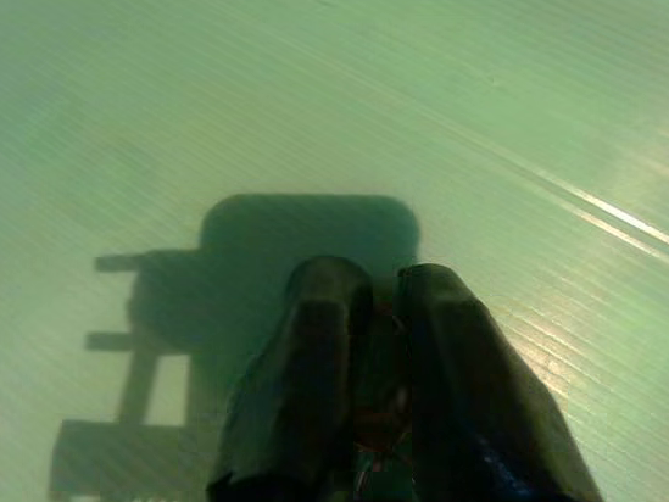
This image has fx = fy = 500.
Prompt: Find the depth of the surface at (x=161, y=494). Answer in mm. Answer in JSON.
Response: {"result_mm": 104}

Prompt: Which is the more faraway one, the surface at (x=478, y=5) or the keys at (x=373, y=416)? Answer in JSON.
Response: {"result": "surface at (x=478, y=5)"}

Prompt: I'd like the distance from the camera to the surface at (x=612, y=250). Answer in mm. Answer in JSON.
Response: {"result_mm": 107}

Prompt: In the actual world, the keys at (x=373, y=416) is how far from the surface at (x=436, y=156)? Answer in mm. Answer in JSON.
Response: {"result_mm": 61}

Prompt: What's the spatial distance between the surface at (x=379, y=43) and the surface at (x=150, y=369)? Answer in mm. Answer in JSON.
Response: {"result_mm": 98}

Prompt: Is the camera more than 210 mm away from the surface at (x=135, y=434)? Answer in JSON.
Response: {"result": false}

